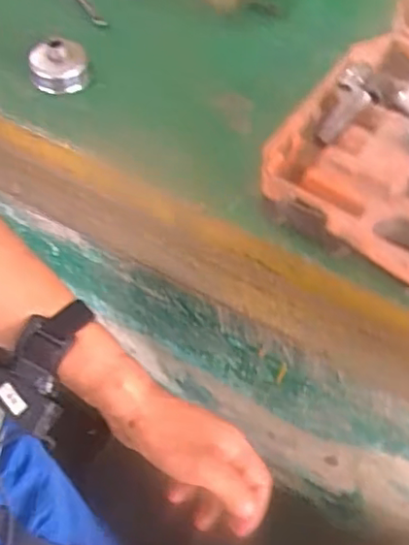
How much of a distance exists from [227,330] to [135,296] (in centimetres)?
13.2

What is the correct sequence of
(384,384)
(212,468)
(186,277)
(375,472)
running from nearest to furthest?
(212,468) < (384,384) < (186,277) < (375,472)

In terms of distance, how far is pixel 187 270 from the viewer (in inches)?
27.24

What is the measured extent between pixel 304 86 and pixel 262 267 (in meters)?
0.215

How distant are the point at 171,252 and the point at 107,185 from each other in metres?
0.114

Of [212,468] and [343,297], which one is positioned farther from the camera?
[343,297]

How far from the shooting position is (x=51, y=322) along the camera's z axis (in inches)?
17.64

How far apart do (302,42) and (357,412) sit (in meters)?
0.445

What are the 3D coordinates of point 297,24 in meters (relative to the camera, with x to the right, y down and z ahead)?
(0.116, -0.310, 0.789)

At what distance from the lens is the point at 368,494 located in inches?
34.17

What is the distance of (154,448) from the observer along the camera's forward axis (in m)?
0.431

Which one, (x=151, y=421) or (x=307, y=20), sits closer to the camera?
(x=151, y=421)

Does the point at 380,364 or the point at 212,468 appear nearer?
the point at 212,468

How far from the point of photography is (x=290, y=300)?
66.7 cm

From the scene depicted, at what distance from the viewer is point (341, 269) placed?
0.622 meters

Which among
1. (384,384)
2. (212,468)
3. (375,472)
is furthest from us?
(375,472)

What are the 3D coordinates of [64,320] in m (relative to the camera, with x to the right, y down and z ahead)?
(-0.102, 0.035, 0.451)

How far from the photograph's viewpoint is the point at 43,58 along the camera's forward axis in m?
0.731

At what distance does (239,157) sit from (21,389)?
354mm

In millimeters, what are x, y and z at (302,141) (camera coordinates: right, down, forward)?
(104, -140, 669)

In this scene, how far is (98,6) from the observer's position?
2.716 ft

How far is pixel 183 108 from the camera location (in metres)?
0.728

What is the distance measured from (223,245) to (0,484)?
1.137 feet
